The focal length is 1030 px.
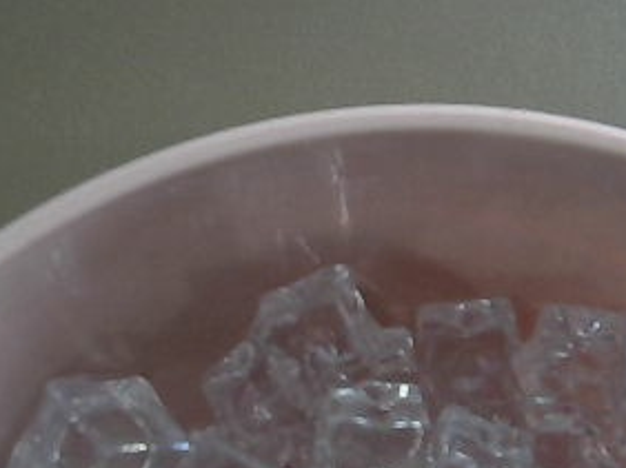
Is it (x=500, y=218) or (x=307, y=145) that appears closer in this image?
(x=307, y=145)

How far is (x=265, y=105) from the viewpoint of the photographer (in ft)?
0.77

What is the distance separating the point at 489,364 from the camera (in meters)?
0.19

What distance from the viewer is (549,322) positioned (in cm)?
19.4

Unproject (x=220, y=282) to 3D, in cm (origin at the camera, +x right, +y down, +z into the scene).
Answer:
(-1.6, 0.9, 17.8)

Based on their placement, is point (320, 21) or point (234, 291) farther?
point (320, 21)

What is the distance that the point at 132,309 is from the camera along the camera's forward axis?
17.2 cm

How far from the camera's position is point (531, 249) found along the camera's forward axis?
17.1 cm

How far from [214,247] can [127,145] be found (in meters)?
0.08

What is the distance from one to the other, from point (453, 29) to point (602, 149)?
10.8 centimetres

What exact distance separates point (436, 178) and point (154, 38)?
0.352ft

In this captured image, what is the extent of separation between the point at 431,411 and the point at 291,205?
0.06 m

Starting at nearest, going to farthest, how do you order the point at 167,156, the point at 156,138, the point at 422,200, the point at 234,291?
1. the point at 167,156
2. the point at 422,200
3. the point at 234,291
4. the point at 156,138

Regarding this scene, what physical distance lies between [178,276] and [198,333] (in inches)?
1.03

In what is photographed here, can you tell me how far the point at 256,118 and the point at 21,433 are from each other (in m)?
0.09

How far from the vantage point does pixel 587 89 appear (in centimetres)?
23.7

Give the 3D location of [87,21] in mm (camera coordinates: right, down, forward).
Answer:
(-51, -48, 234)

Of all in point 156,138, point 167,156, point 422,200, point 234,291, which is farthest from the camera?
point 156,138

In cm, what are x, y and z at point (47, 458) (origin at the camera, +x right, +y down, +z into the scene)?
(-4.9, 4.1, 18.6)

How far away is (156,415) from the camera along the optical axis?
0.628 feet

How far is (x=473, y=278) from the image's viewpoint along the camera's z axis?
0.19 meters

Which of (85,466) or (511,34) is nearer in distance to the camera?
(85,466)

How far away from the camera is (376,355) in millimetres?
193
